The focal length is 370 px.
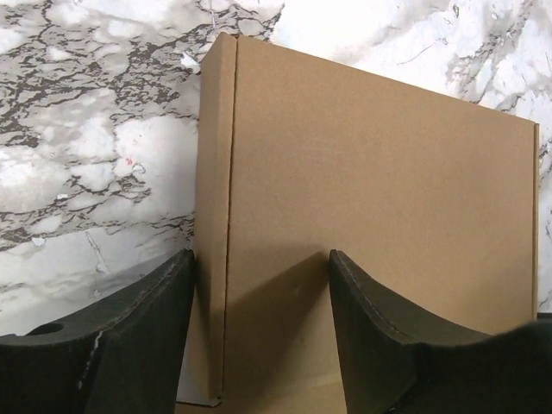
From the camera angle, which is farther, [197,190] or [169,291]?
[197,190]

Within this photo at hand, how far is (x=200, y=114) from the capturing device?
15.4 cm

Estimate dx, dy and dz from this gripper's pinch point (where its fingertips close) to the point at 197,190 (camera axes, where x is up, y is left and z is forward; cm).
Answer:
(2.7, 2.6, 0.3)

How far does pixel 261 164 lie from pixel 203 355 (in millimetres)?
72

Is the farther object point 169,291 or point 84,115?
point 84,115

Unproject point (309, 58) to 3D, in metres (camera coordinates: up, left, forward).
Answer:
(0.058, -0.013, 0.146)

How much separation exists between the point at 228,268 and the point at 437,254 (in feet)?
0.35

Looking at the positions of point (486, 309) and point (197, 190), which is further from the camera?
point (486, 309)

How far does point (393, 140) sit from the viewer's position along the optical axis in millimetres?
166

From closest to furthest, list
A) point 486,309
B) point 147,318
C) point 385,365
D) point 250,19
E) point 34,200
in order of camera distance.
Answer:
point 385,365 → point 147,318 → point 34,200 → point 250,19 → point 486,309

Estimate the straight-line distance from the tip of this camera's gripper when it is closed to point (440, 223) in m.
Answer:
0.09

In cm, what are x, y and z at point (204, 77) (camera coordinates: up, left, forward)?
(5.2, 2.9, 15.1)

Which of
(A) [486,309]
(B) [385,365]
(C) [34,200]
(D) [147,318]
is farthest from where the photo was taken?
(A) [486,309]

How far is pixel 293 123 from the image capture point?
0.14 meters

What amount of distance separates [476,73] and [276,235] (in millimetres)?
198

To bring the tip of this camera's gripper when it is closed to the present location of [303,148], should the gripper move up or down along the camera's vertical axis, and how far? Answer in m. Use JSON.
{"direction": "up", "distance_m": 0.043}

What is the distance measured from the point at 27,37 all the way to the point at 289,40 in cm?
10.9

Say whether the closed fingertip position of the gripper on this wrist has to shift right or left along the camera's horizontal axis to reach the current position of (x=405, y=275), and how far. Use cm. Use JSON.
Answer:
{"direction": "right", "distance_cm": 6.5}

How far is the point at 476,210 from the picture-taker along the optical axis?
19.3cm

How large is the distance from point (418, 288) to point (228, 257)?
0.313ft

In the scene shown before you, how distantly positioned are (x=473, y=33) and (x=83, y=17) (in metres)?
0.23

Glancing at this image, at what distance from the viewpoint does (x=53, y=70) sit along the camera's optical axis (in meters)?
0.14

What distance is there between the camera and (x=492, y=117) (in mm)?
200

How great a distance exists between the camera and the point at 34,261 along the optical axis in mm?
131

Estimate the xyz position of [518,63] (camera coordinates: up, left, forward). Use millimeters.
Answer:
(105, -178, 271)

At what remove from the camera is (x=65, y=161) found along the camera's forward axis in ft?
0.45

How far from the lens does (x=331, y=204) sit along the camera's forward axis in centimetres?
15.1
